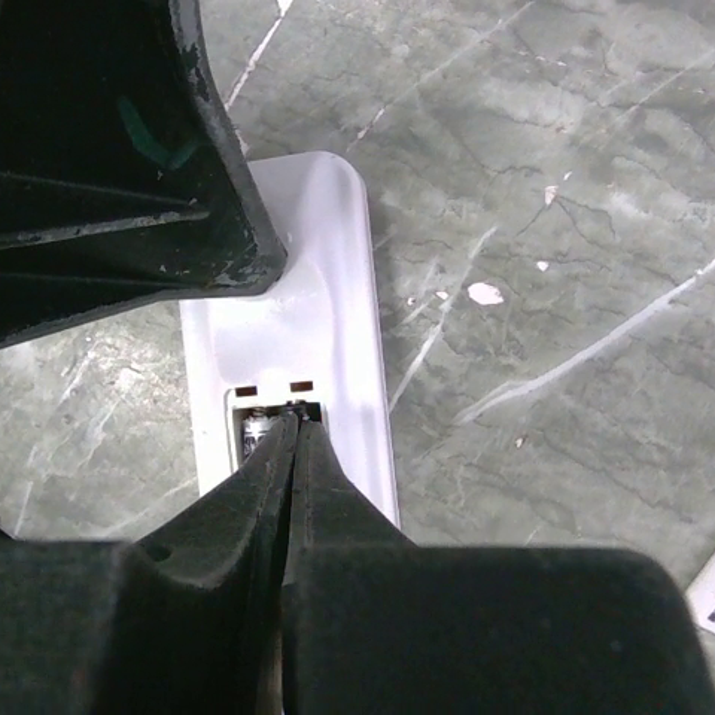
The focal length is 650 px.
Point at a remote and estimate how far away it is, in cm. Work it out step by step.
Pixel: (323, 282)
Edge pixels: (185, 355), (381, 336)
Span in pixels = √((381 − 185)² + (355 − 336)²) = 197 px
Physical span ≈ 4.8 cm
Depth = focal length × physical span ÷ span in pixels = 650 × 4.8 ÷ 197 = 15.8 cm
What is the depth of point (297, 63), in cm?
16.8
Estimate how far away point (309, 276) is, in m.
0.15
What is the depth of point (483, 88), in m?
0.16
